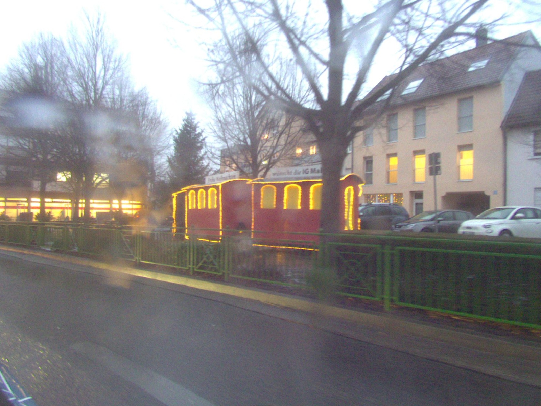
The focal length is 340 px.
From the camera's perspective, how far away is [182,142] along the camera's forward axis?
2036cm

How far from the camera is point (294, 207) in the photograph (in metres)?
9.65

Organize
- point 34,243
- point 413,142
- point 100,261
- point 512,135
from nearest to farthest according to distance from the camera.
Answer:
point 100,261 → point 34,243 → point 512,135 → point 413,142

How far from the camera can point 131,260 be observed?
865 cm

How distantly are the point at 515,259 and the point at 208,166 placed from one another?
1940 cm

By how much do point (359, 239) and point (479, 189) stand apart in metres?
19.5

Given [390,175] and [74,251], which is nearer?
[74,251]

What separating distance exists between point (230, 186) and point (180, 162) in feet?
35.0

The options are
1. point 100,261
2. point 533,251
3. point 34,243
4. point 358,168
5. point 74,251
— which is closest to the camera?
point 533,251

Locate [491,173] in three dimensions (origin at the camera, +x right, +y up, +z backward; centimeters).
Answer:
(1300, 171, -2011)

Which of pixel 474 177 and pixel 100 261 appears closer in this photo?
pixel 100 261

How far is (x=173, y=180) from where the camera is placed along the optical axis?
2032cm

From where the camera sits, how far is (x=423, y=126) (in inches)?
923

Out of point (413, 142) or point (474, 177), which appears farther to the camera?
point (413, 142)

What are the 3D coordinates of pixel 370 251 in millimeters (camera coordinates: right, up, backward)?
(1370, -643, -4641)

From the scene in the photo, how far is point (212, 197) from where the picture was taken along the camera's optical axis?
11534 mm

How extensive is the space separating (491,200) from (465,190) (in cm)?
536

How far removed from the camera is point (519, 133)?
1939 centimetres

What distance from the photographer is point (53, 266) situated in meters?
8.92

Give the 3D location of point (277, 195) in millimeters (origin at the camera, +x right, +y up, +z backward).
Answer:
(189, 224, -9917)

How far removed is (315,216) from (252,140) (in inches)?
286

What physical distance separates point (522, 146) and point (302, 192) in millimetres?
16738

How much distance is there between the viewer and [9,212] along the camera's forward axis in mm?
34181
